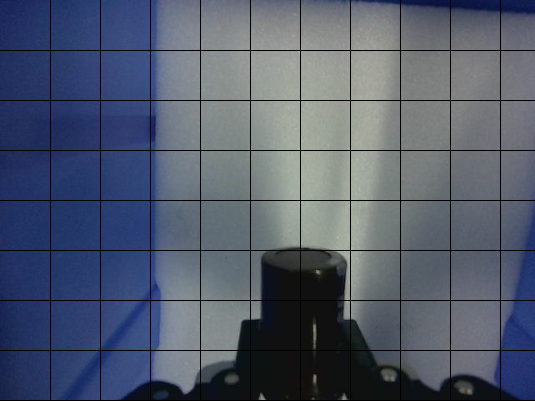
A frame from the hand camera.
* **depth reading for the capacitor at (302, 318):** 0.120 metres
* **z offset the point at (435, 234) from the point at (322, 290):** 0.082 metres
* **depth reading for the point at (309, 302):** 0.120 metres
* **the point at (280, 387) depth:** 0.122 metres
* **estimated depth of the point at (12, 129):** 0.104 metres
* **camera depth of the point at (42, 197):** 0.118 metres
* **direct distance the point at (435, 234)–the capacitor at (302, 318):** 0.114 metres
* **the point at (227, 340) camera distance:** 0.223 metres
